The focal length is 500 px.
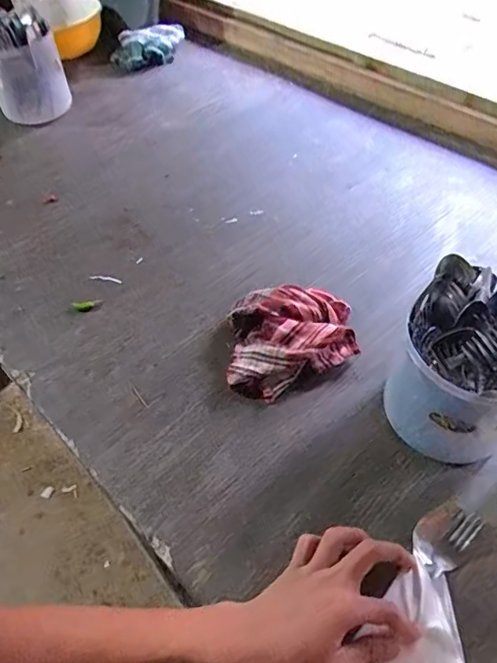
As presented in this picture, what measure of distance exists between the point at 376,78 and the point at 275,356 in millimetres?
651

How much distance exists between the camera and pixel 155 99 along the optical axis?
1057 millimetres

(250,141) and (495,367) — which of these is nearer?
(495,367)

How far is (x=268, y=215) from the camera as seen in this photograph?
784 mm

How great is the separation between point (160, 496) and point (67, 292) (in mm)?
332

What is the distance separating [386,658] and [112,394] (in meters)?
0.385

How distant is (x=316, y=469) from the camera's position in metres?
0.524

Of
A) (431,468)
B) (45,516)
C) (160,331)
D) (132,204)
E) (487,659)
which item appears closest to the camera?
(487,659)

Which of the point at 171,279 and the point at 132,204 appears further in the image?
the point at 132,204

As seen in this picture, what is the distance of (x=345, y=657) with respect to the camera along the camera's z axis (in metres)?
0.390

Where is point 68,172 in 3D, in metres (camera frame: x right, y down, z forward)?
(-0.321, -0.283, 0.892)

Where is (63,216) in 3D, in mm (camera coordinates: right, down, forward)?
(-294, -183, 792)

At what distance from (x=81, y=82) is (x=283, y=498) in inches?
41.10

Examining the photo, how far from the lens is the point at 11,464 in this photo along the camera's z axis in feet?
5.285

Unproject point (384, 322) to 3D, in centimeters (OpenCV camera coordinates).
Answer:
(17.7, -1.2, 64.7)

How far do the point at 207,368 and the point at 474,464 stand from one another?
1.017 ft

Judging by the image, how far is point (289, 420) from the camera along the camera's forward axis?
0.556m

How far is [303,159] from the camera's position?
0.880 m

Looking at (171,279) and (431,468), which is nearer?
(431,468)

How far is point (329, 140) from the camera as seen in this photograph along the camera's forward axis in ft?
2.986

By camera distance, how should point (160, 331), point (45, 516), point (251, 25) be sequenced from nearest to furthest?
point (160, 331) → point (251, 25) → point (45, 516)

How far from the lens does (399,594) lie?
442 mm

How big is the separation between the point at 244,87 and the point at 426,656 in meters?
1.000
